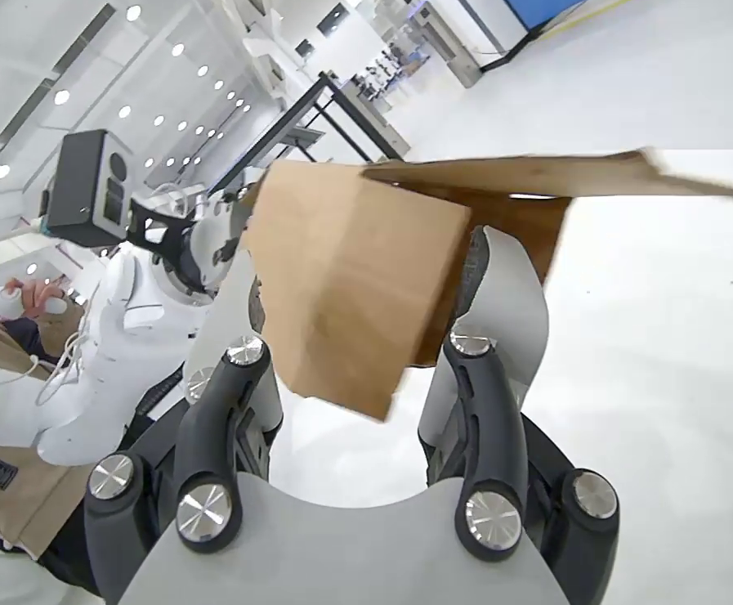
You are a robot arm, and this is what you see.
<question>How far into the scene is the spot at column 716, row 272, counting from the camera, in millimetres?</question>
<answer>The spot at column 716, row 272 sits about 290 millimetres away.</answer>
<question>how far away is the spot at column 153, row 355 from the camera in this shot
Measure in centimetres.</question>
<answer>41.7 centimetres or so.</answer>
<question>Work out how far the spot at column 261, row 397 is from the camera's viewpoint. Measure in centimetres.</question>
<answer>Depth: 8.9 centimetres.</answer>
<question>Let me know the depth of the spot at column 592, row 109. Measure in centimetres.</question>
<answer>The depth is 212.8 centimetres.</answer>
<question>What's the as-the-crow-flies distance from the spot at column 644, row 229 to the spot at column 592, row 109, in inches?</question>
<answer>approx 89.5 inches</answer>
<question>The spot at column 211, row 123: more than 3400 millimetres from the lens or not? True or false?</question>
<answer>true</answer>
